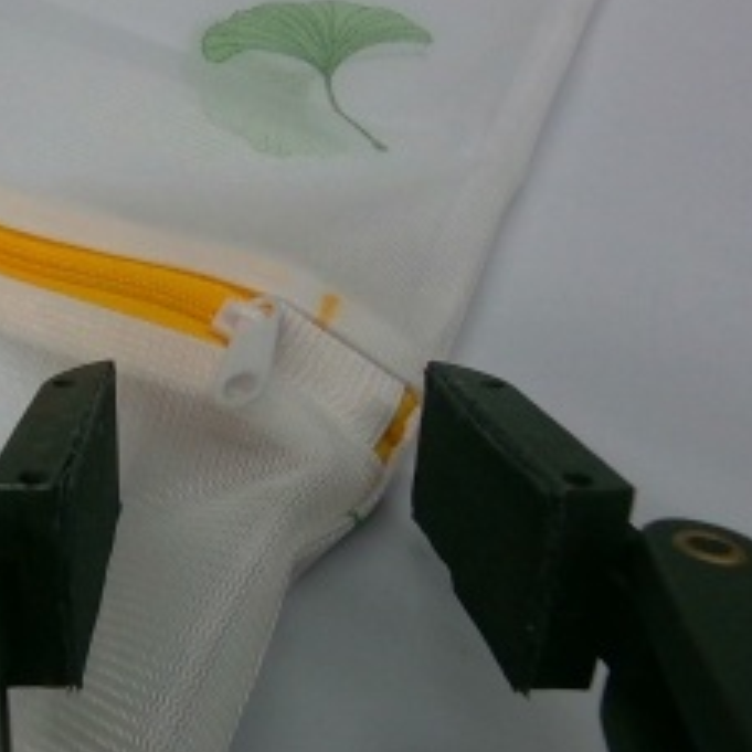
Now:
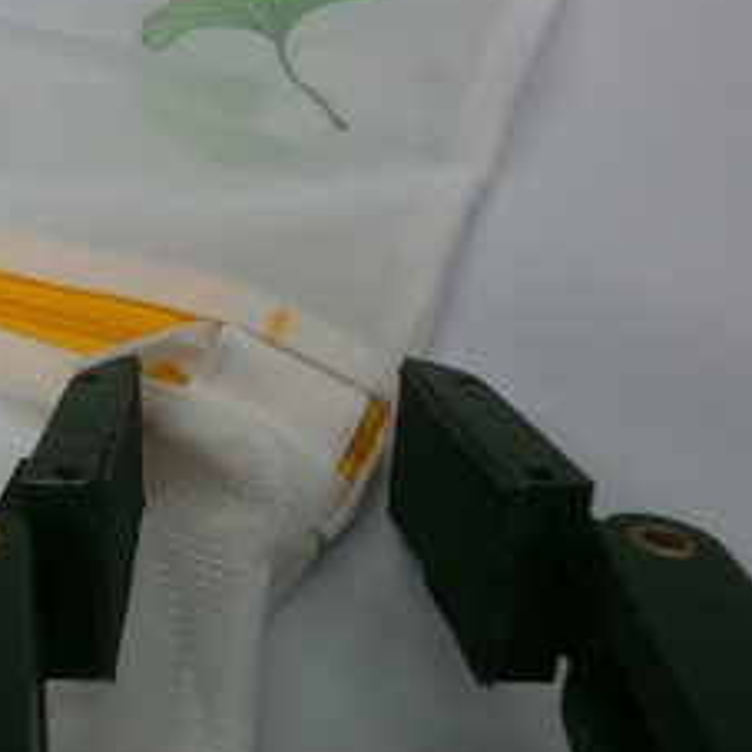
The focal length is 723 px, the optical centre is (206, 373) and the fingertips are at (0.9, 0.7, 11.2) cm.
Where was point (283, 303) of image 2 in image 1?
[331, 286]
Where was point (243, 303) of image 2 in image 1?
[293, 282]
